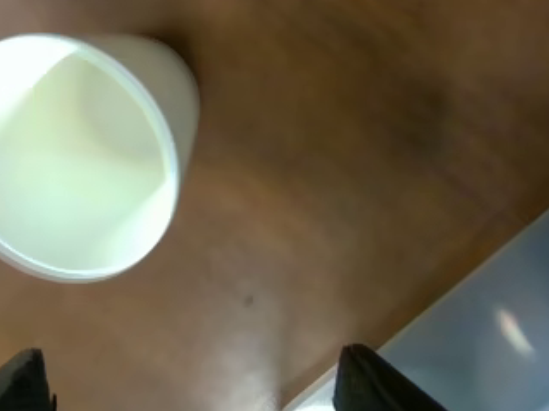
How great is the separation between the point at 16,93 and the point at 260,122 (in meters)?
0.100

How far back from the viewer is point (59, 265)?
0.177 metres

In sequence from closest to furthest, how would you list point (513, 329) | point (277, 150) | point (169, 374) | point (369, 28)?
point (369, 28) < point (277, 150) < point (513, 329) < point (169, 374)

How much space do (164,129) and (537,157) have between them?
15.7 centimetres

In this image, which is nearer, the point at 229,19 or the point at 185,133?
the point at 185,133

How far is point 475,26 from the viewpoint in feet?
0.715

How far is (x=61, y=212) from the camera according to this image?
196 millimetres

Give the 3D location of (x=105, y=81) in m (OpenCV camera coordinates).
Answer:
(-0.073, -0.054, 0.232)

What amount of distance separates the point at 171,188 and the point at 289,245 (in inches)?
4.11

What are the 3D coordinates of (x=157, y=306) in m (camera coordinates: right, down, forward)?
(-0.059, 0.051, 0.278)

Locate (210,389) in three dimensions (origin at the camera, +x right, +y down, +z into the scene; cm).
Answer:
(-3.4, 9.6, 29.5)

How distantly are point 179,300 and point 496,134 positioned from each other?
15.9cm

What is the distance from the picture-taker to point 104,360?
294 millimetres

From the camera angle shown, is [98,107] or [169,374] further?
[169,374]

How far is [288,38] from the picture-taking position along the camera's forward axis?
223 mm

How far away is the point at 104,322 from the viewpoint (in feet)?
0.934

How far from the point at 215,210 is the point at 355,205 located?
0.202 ft

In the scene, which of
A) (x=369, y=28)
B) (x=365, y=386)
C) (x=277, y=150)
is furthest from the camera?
(x=277, y=150)

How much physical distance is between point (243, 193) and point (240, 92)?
46 mm

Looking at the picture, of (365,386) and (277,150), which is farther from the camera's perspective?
(277,150)

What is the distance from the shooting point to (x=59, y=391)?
30.6 cm

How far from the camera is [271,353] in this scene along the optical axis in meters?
0.283

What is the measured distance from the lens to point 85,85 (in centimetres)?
23.3
